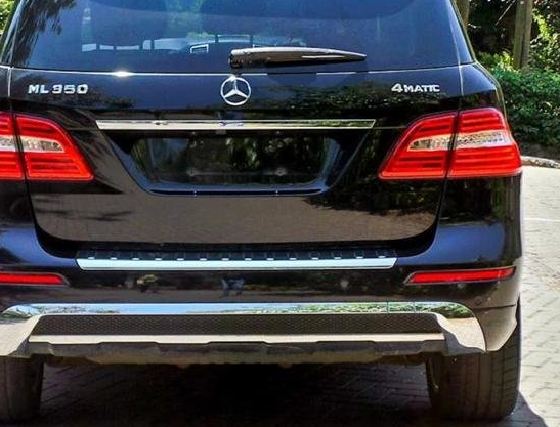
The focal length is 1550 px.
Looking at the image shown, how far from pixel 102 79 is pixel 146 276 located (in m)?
0.65

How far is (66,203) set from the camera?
4901mm

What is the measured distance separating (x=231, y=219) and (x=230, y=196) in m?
0.07

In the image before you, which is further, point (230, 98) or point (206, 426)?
point (206, 426)

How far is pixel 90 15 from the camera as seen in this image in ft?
16.7

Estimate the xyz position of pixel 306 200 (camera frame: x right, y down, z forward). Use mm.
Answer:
(84, -42, 4907)

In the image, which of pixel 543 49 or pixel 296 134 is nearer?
pixel 296 134

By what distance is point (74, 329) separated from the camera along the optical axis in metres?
4.88

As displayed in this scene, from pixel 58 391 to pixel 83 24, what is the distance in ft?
6.06

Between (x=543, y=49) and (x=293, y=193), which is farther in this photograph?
(x=543, y=49)

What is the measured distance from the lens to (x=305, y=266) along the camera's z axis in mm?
4886

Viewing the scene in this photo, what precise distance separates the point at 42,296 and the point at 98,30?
35.1 inches

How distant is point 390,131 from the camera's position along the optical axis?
16.3 feet

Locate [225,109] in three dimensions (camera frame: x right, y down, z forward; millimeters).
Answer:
(-172, -331, 4893)

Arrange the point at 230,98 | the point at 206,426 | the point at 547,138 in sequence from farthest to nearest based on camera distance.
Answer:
1. the point at 547,138
2. the point at 206,426
3. the point at 230,98

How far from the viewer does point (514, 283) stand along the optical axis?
16.9 feet

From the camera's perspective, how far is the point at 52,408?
602 centimetres

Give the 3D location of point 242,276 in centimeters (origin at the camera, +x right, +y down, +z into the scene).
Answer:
(-12, 20, 486)

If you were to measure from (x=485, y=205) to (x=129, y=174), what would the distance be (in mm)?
1159

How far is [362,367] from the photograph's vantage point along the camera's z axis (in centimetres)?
682

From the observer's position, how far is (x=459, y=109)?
16.5 feet

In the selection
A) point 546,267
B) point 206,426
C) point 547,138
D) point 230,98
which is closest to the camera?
point 230,98

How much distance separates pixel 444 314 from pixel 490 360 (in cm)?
68
